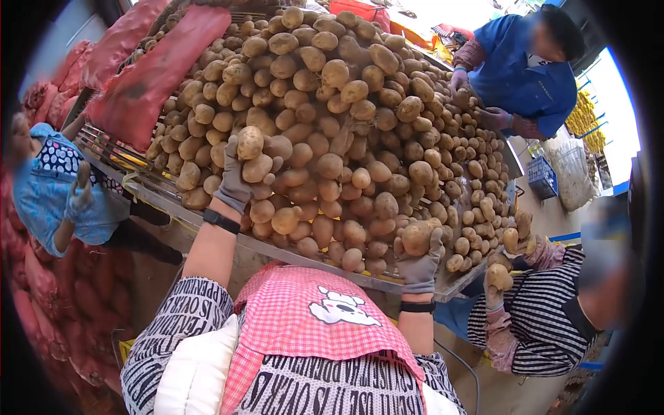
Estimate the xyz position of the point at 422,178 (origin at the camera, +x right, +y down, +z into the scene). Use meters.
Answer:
(0.249, -0.066, 0.486)

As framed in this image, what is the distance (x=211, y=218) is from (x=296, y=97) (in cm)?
31.8

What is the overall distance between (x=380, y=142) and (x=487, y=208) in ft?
1.498

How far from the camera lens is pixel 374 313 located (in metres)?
0.280

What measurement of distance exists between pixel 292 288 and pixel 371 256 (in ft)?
0.932

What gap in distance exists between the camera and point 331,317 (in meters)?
0.240

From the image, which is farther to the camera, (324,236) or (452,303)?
(452,303)

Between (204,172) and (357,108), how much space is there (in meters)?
0.411

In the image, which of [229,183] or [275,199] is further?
[275,199]

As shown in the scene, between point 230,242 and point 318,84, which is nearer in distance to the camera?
point 230,242

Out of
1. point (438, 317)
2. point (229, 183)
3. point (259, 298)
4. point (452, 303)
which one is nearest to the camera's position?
point (259, 298)

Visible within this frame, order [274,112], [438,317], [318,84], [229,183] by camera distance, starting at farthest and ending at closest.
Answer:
[438,317], [274,112], [318,84], [229,183]

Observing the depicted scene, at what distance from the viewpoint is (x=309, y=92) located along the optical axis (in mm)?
435

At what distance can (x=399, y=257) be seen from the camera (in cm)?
43.1

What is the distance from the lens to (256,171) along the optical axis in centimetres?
35.7

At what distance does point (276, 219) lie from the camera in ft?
1.521

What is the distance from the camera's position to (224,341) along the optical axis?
0.161m

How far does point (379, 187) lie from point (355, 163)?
8.6 cm

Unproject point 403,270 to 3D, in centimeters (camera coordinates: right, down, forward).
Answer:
(16.3, 13.3, 39.6)

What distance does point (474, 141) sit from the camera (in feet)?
2.160

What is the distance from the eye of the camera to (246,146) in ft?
1.078

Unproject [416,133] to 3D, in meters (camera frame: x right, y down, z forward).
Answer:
(0.258, -0.199, 0.522)

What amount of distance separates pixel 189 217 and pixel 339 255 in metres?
0.375
